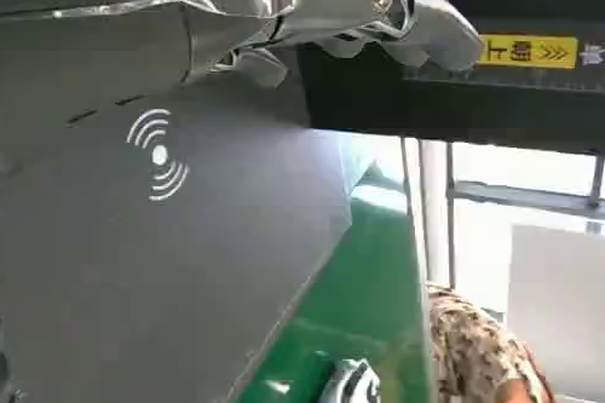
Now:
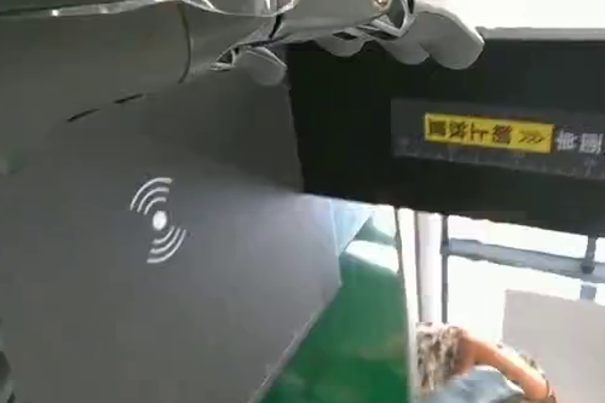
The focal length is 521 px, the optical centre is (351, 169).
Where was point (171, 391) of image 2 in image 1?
[184, 332]
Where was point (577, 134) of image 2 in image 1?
[604, 47]
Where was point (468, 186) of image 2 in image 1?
[485, 111]
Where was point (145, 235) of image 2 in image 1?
[145, 171]
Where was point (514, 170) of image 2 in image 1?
[535, 89]
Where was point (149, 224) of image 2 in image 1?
[149, 159]
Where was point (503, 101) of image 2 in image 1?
[522, 12]
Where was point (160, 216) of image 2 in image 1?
[160, 150]
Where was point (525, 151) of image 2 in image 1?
[547, 69]
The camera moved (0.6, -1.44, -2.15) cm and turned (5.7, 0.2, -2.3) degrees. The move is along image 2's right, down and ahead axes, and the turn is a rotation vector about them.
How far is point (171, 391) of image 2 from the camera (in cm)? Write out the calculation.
Match in image 1: (184, 332)
Lens distortion: small
Corrected for the turn = (184, 332) rotated by (-5.7, -0.2, 2.3) degrees = (168, 384)
Parallax in y = 384 − 391 = -7 px, too small to triangulate
Estimated depth ≈ 33.4 cm
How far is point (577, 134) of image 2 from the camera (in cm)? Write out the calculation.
Match in image 1: (604, 47)
Lens distortion: small
Corrected for the turn = (604, 47) rotated by (-5.7, -0.2, 2.3) degrees = (601, 111)
Parallax in x = 601 − 577 = 24 px
Pixels from centre = 601 − 351 = 250 px
Depth = (focal length × move right − pixels from centre × move ahead) / parallax = (521 × 0.6 − 250 × (-2.15)) / 24 = (312.6 − (-537.5)) / 24 = 850.1 / 24 = 35.4 cm
